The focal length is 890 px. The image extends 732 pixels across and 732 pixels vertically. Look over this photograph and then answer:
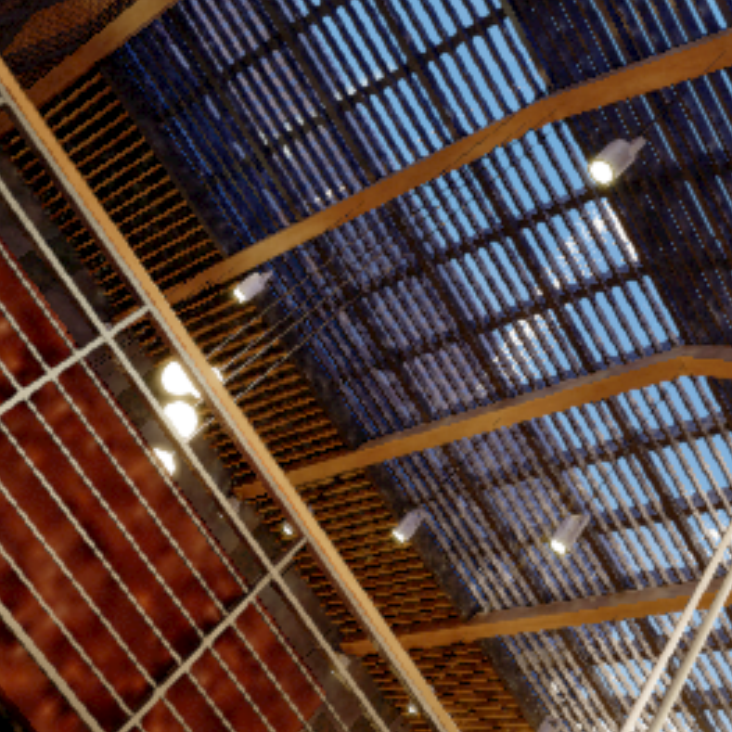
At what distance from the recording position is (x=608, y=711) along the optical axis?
11388 millimetres

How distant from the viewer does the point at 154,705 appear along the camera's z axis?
3.06m

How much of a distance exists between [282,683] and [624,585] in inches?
304

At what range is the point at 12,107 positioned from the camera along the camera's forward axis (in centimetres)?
282

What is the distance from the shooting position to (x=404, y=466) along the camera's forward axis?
10674 millimetres

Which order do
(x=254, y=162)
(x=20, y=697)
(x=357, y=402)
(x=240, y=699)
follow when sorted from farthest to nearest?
(x=357, y=402) → (x=254, y=162) → (x=240, y=699) → (x=20, y=697)

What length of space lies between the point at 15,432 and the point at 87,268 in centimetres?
869

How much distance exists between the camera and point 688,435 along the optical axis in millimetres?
8772

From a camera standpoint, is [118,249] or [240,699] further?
[240,699]

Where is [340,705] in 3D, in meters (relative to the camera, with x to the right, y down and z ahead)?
(-0.28, 4.44, 12.67)

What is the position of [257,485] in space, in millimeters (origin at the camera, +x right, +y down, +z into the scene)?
(-1331, 1430, 11700)

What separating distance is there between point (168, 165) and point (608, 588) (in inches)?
267

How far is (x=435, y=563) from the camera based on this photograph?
1123cm

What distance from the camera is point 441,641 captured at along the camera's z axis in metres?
11.7

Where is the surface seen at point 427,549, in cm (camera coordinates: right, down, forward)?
(79, 215, 1118)

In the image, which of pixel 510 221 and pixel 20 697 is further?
pixel 510 221

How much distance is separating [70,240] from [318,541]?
8.70m

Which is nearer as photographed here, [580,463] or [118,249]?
[118,249]

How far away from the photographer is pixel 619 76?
6364 millimetres

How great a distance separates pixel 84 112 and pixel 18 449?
817cm

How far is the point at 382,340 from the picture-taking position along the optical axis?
32.2 feet

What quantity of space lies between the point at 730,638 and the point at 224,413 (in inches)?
337

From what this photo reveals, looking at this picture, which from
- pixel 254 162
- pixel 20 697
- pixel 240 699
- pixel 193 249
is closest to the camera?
pixel 20 697
